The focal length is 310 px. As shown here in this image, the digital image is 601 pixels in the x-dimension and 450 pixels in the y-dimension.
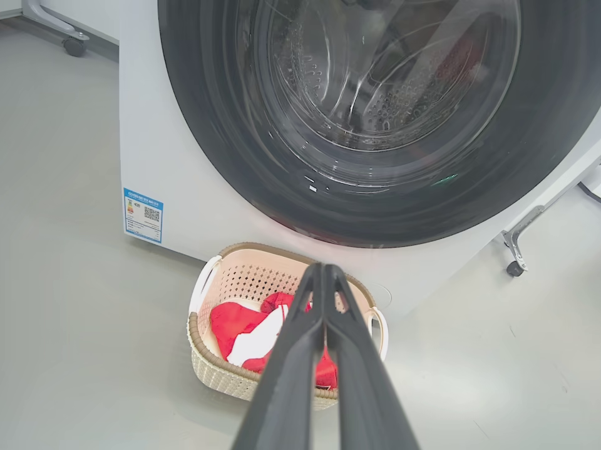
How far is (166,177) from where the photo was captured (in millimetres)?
463

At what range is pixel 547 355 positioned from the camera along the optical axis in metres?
0.804

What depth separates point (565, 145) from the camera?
0.946 ft

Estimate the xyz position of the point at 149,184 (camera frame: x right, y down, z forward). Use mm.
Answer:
(-228, -61, 479)

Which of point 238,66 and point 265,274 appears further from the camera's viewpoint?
point 265,274

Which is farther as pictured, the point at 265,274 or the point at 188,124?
the point at 265,274

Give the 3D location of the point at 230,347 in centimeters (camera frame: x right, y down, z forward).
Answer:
(-10.0, 17.8, 45.7)

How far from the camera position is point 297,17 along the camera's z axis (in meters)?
0.332

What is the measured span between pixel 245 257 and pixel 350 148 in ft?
0.767

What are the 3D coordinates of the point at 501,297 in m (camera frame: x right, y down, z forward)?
(0.617, 0.226, 0.907)

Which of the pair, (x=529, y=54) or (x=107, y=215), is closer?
(x=529, y=54)

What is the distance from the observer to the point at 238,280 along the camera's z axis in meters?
0.523

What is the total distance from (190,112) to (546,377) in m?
0.999

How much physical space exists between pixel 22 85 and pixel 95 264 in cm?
56.4

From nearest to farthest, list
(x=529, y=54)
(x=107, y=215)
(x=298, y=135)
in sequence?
(x=529, y=54) → (x=298, y=135) → (x=107, y=215)

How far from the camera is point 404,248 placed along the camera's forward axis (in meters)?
0.475

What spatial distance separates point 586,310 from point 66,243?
159.1 centimetres

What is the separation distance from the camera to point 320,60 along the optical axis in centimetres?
36.9

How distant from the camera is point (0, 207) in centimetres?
52.3

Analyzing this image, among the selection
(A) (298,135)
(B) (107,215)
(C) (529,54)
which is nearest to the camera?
(C) (529,54)

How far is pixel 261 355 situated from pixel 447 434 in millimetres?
385

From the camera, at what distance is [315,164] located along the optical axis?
40.9 centimetres

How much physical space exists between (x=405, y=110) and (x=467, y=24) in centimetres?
11.2
